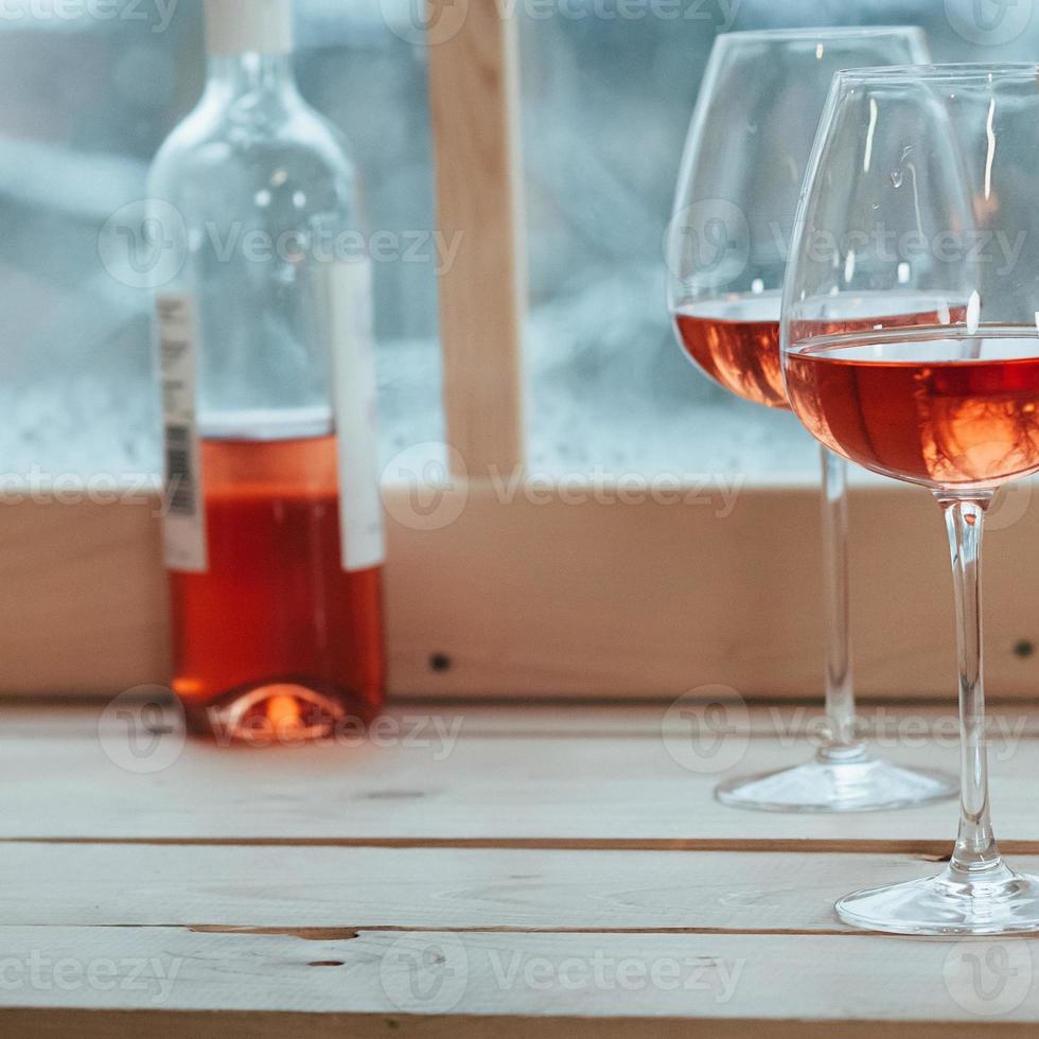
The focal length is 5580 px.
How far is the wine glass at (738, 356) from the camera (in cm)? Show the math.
Opposite edges: (792, 29), (821, 810)
Actual span ≈ 22.7 cm
Apparent span = sqrt((821 - 792)^2 + (810 - 29)^2) = 782 px
Distance = focal length * actual span / apparent span = 5580 * 22.7 / 782 = 162.0 cm
